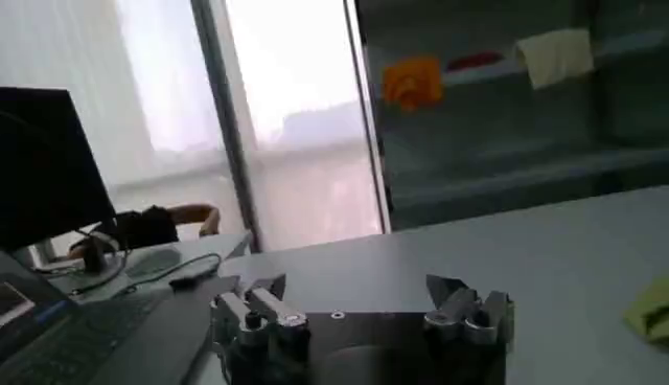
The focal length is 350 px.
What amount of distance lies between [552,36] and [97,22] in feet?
6.507

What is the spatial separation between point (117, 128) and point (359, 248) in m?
1.761

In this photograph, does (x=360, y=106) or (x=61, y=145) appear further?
(x=360, y=106)

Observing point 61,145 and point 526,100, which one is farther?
point 526,100

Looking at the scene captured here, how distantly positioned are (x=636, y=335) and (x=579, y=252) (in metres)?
0.166

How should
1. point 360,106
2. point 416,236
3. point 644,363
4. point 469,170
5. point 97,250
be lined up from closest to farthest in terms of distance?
point 644,363 → point 416,236 → point 97,250 → point 469,170 → point 360,106

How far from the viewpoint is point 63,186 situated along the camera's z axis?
2.522 feet

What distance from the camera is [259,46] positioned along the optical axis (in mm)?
1663

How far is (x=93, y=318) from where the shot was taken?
465mm

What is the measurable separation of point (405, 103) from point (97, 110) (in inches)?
64.03

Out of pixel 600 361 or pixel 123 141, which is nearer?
pixel 600 361

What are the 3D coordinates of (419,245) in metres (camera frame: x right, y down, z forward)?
(0.132, 0.076, 0.541)

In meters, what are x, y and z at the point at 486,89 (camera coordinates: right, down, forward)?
(0.628, -0.446, 1.429)

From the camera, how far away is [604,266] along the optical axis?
14.77 inches

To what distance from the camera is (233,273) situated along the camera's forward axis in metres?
0.578

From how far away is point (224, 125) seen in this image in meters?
1.743

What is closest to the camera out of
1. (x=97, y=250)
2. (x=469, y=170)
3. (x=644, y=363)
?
(x=644, y=363)

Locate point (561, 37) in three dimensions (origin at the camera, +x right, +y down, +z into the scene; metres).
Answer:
(0.694, -0.490, 1.049)

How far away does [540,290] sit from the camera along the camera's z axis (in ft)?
1.161

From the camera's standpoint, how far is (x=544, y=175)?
1120 mm

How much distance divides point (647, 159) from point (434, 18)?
2.981 feet

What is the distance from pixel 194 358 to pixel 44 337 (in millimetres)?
260

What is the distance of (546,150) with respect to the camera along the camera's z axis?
141.8cm
